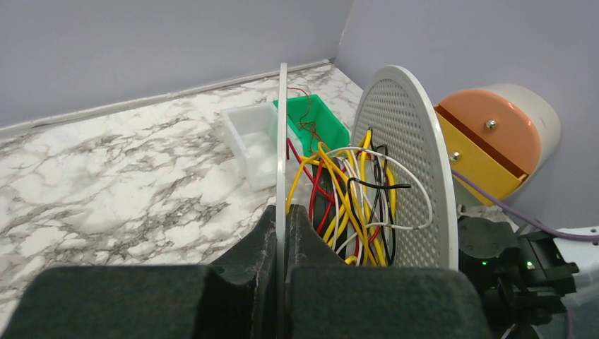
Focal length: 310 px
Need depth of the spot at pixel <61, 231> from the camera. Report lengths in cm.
48.4 cm
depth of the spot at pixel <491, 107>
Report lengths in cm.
57.3 cm
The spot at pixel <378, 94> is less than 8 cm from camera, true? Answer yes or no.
No
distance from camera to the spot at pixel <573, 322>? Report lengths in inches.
22.8 in
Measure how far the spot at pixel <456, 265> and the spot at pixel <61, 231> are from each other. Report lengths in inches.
22.9 in
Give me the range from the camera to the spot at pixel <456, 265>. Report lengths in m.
0.112 m
